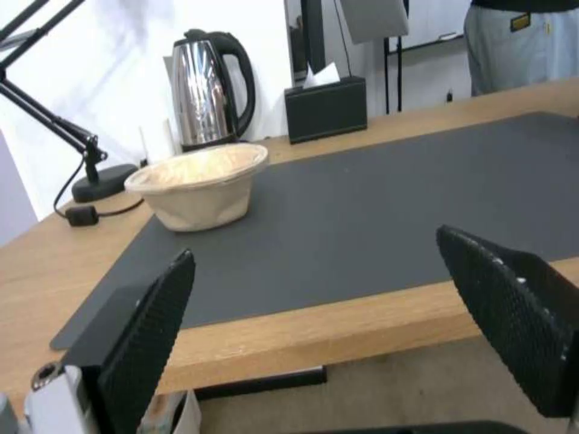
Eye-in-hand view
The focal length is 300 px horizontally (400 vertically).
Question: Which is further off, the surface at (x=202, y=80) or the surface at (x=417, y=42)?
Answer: the surface at (x=417, y=42)

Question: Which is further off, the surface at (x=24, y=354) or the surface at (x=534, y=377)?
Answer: the surface at (x=24, y=354)

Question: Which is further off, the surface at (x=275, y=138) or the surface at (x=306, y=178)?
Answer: the surface at (x=275, y=138)

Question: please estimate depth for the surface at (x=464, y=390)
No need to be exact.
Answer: 43 inches

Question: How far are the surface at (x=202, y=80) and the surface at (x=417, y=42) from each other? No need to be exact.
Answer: 96 inches

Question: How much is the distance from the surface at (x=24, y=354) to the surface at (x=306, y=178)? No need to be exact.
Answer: 16 inches

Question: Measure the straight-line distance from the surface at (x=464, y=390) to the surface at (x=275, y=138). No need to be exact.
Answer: 39 inches

